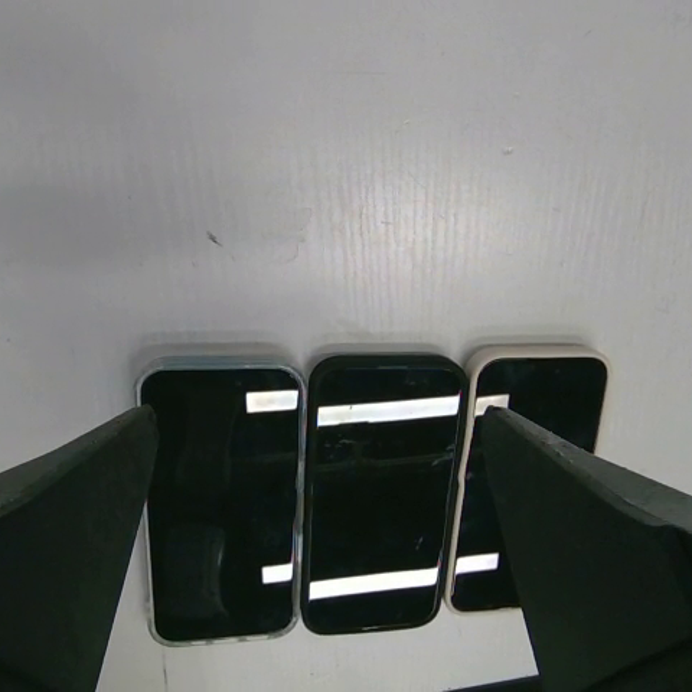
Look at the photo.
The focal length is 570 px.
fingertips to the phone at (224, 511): 5 inches
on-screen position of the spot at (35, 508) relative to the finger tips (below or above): below
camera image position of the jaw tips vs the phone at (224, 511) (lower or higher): higher
